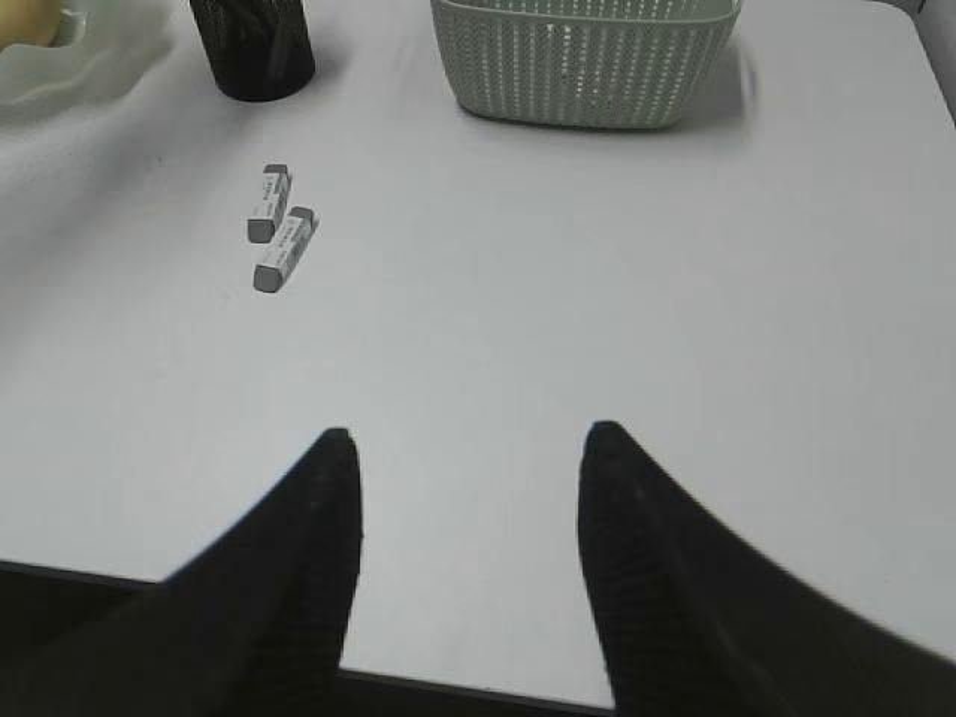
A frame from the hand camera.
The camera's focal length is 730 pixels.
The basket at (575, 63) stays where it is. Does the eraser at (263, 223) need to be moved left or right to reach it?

Right

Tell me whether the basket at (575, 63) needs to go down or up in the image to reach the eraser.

Down

